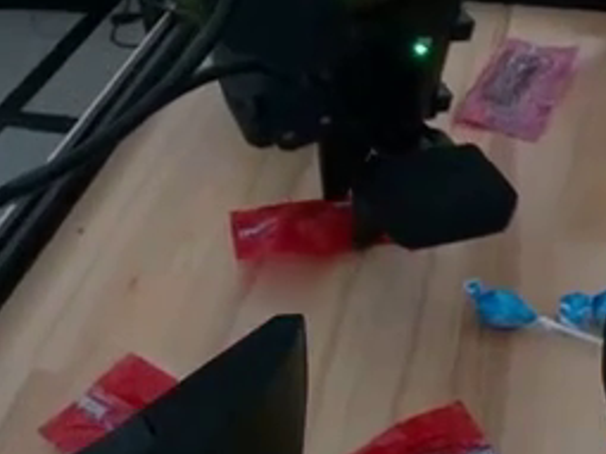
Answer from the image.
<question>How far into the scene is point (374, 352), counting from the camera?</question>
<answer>About 0.390 metres.</answer>
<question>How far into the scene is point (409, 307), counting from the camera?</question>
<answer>About 0.407 metres.</answer>
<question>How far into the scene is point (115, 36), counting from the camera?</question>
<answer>About 2.246 metres.</answer>
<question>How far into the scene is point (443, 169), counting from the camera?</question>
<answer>About 0.349 metres.</answer>
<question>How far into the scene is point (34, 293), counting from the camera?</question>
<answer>About 0.441 metres.</answer>
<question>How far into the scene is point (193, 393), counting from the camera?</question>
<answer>About 0.082 metres.</answer>
